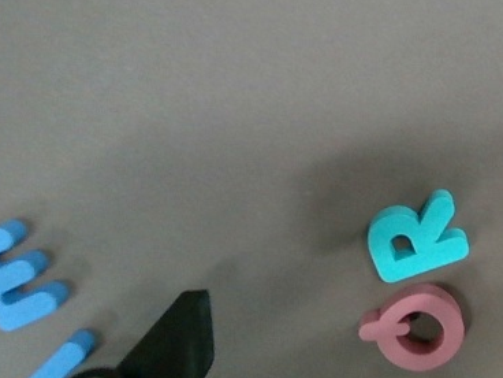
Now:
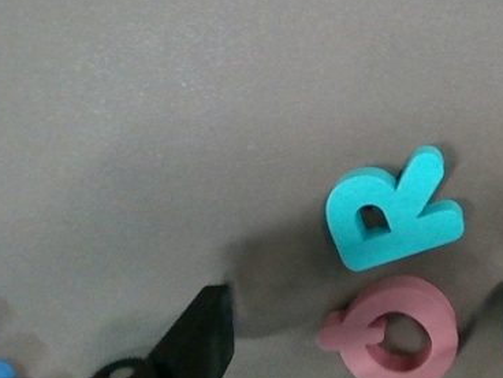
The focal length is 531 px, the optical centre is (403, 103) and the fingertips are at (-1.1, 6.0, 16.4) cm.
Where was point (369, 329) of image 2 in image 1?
[398, 324]
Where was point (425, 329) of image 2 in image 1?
[440, 322]
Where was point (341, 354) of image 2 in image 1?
[377, 342]
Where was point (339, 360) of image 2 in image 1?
[376, 347]
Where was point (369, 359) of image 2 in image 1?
[398, 346]
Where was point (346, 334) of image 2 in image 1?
[381, 328]
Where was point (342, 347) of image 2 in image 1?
[378, 337]
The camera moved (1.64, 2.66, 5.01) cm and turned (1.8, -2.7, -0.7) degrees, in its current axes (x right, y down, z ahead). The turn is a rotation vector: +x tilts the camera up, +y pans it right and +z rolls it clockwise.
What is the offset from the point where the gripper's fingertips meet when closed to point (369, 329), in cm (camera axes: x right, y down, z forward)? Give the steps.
Same point in image 1: (398, 324)
Lens distortion: small
With the camera's turn undone = (398, 324) rotated by (-1.8, 2.7, 0.7) degrees = (420, 344)
Shift in x = 420 - 369 = 51 px
Pixels from centre = 420 - 403 = 17 px
Depth = (focal length * move right - pixels from centre * move ahead) / shift = (531 * 1.64 - 17 * 5.01) / 51 = (870.84 - 85.17) / 51 = 785.67 / 51 = 15.4 cm
Right of the camera = (x - centre x) * depth / focal length = (369 - 403) * 15.4 / 531 = -1.0 cm
Down from the camera = (y - centre y) * depth / focal length = (329 - 103) * 15.4 / 531 = 6.6 cm
From the fingertips = (right, down, depth) - fingertips = (-1.0, 6.6, 15.4) - (-1.1, 6.0, 16.4) = (0.1, 0.6, -1.0) cm
Between the fingers? yes
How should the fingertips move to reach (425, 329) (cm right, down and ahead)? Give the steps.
Same point in image 1: (440, 322)
Lens distortion: small
With the camera's turn undone = (440, 322) rotated by (-1.8, 2.7, 0.7) degrees = (463, 343)
Shift in x = 463 - 425 = 38 px
Pixels from centre = 463 - 403 = 60 px
Depth = (focal length * move right - pixels from centre * move ahead) / shift = (531 * 1.64 - 60 * 5.01) / 38 = (870.84 - 300.6) / 38 = 570.24 / 38 = 15.0 cm
Right of the camera = (x - centre x) * depth / focal length = (425 - 403) * 15.0 / 531 = 0.6 cm
Down from the camera = (y - centre y) * depth / focal length = (329 - 103) * 15.0 / 531 = 6.4 cm
From the fingertips = (right, down, depth) - fingertips = (0.6, 6.4, 15.0) - (-1.1, 6.0, 16.4) = (1.7, 0.4, -1.4) cm
Between the fingers? yes
